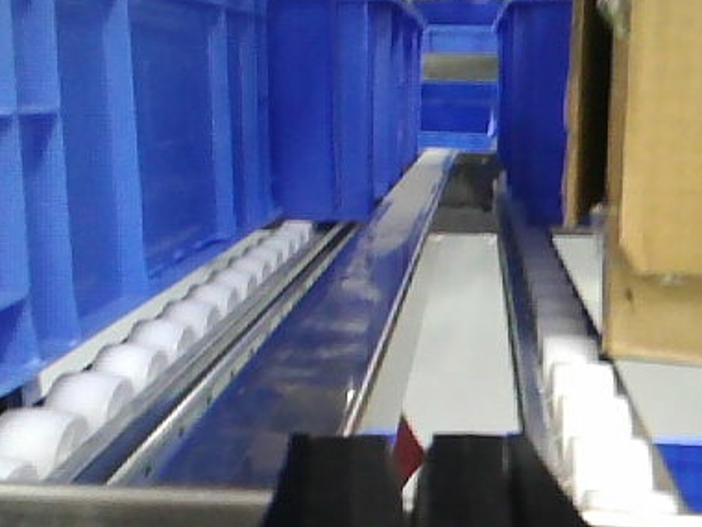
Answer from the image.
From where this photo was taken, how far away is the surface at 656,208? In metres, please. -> 0.314 m
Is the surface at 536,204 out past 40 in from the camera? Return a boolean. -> false
